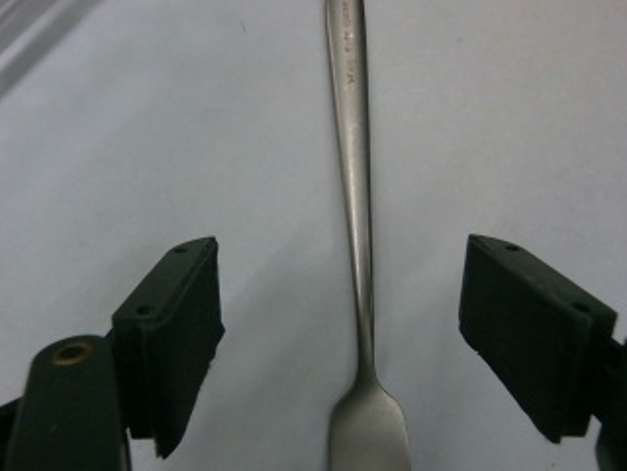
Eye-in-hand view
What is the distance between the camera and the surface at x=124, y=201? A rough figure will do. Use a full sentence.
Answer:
The distance from the camera to the surface at x=124, y=201 is 0.13 m.
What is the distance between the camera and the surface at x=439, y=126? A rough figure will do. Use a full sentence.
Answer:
The distance from the camera to the surface at x=439, y=126 is 0.14 m.
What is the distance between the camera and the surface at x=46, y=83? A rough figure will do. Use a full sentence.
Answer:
The distance from the camera to the surface at x=46, y=83 is 0.14 m.
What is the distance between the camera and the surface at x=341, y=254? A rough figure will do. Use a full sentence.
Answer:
The distance from the camera to the surface at x=341, y=254 is 0.13 m.
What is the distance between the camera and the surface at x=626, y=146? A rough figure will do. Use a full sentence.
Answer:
The distance from the camera to the surface at x=626, y=146 is 0.14 m.
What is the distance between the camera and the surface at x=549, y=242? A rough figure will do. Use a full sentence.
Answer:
The distance from the camera to the surface at x=549, y=242 is 0.14 m.
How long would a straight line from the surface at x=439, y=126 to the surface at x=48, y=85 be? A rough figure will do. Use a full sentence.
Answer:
A string stretched from the surface at x=439, y=126 to the surface at x=48, y=85 would measure 0.13 m.
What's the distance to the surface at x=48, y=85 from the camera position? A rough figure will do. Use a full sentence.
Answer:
Along the camera's viewing axis, the surface at x=48, y=85 is 0.14 m out.
